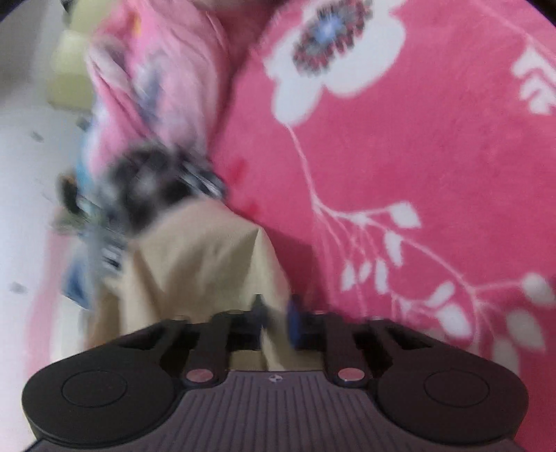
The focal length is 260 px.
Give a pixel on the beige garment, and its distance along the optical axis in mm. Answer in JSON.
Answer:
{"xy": [195, 250], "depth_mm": 157}

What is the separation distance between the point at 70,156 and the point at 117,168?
1655 mm

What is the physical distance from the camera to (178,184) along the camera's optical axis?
384 mm

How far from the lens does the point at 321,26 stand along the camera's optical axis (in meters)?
0.22

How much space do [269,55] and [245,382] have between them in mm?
405

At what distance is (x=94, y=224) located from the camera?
17.91 inches

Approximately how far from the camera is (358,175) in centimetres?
15.7

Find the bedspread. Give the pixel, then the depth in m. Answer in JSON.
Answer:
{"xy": [417, 156], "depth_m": 0.118}

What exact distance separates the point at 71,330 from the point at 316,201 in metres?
1.25

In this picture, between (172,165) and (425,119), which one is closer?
(425,119)

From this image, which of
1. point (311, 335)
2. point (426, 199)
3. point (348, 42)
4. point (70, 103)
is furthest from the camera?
point (70, 103)

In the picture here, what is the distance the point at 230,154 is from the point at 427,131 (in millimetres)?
298

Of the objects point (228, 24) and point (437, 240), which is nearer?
point (437, 240)

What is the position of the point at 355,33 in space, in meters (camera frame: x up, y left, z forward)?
(0.191, -0.075, 0.177)

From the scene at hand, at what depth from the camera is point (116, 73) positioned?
46.5 cm

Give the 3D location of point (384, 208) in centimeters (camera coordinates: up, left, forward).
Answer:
(1.7, -6.0, 13.4)

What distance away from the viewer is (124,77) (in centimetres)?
47.7

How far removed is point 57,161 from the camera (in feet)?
4.26

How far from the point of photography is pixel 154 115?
1.504ft
